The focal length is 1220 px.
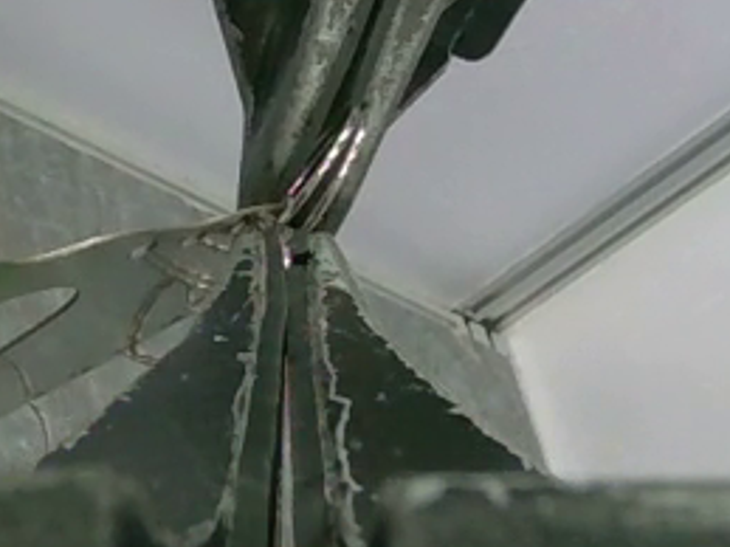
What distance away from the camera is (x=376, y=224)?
1020mm

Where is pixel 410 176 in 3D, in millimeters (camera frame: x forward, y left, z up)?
(983, -35, 80)

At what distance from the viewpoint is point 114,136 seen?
0.875 meters

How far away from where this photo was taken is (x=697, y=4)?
897mm

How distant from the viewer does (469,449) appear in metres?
0.084

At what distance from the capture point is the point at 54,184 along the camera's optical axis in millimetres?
736

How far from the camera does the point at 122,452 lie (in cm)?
8.3

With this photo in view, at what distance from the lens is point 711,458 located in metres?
0.959

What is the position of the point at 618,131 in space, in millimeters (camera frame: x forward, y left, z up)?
(987, -203, 116)

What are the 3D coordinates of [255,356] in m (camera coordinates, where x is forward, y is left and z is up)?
(0.104, 0.009, -0.007)

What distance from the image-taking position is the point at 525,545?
34 mm

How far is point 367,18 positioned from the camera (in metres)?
0.178
